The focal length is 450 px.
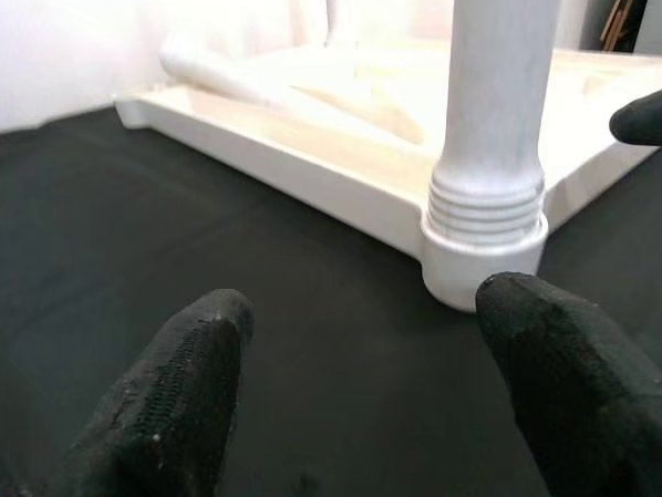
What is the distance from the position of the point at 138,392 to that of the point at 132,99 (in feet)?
1.53

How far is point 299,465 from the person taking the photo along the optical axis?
14.8 centimetres

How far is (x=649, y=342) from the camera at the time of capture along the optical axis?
177mm

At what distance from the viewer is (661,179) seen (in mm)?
281

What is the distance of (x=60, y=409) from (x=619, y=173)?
1.078 feet

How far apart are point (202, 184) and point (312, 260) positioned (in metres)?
0.14

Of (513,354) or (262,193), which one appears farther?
(262,193)

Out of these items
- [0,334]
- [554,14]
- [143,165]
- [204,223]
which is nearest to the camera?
[554,14]

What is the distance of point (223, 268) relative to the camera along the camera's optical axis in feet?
0.81

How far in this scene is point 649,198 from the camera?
0.871 feet

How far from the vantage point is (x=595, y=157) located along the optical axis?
246mm

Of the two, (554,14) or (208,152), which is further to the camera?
(208,152)

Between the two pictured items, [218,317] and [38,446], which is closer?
[218,317]

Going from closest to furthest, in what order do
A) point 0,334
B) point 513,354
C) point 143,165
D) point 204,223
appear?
point 513,354
point 0,334
point 204,223
point 143,165

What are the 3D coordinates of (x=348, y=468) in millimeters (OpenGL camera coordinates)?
(6, -72, -145)

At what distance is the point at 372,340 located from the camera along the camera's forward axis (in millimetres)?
190

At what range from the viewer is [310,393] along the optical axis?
0.17 meters

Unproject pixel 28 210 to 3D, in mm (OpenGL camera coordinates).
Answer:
(-224, 28, -334)

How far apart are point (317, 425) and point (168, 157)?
0.30 meters

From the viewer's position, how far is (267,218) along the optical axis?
11.23 inches

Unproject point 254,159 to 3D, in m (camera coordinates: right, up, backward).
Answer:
(-0.053, 0.061, -0.312)

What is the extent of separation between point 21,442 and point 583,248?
0.27 meters

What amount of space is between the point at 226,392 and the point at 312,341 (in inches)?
4.59
